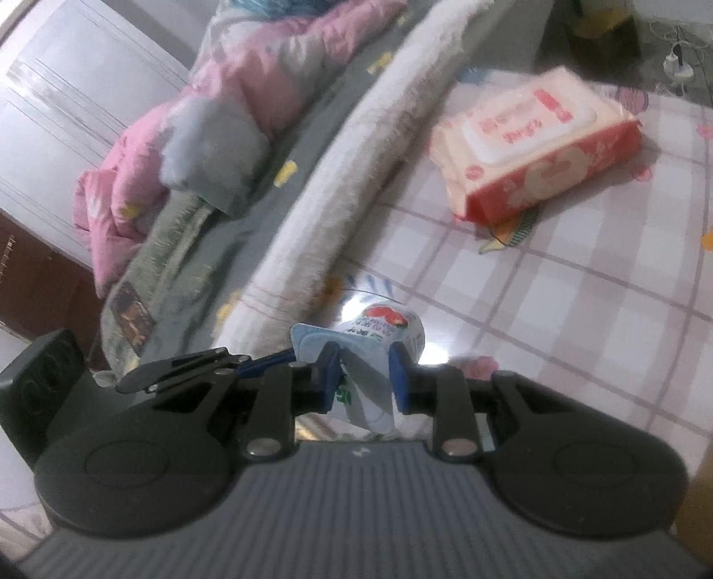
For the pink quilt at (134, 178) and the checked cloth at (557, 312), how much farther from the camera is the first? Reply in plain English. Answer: How much farther the pink quilt at (134, 178) is than the checked cloth at (557, 312) from the camera: 58.0 cm.
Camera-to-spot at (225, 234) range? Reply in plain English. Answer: The camera's distance to the spot at (225, 234) comes out to 53.8 cm.
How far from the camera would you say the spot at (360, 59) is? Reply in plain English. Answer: The camera's distance to the spot at (360, 59) comes out to 58.6 cm.
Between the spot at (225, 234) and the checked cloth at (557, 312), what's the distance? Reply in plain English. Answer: The spot at (225, 234) and the checked cloth at (557, 312) are 50.8 cm apart.
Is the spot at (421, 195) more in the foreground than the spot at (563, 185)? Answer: no
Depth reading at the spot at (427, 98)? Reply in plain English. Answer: The spot at (427, 98) sits 38.3 cm from the camera.
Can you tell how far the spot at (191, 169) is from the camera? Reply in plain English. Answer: From the viewpoint of this photo, the spot at (191, 169) is 48.4 cm away.
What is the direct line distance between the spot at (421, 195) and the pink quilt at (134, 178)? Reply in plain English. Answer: A string stretched from the spot at (421, 195) to the pink quilt at (134, 178) would measure 89.6 cm.
